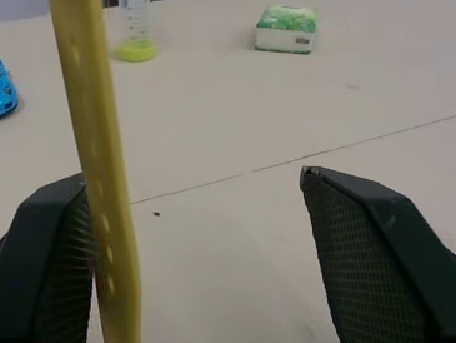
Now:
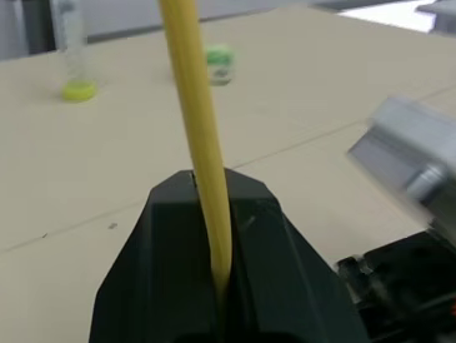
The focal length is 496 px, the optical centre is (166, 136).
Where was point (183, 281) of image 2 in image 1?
on the gripper
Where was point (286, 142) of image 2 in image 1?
[375, 129]
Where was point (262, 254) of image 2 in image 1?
on the gripper
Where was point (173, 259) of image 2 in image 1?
on the gripper
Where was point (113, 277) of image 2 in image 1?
on the gripper
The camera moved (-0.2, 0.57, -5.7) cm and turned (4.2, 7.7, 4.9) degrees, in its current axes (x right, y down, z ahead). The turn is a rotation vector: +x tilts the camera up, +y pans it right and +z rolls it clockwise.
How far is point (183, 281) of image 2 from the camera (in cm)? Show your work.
Same point in image 1: it moves with the camera, so can't triangulate
Depth ≈ 6.1 cm
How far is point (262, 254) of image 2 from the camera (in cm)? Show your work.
Same point in image 1: it moves with the camera, so can't triangulate
Depth ≈ 6.4 cm
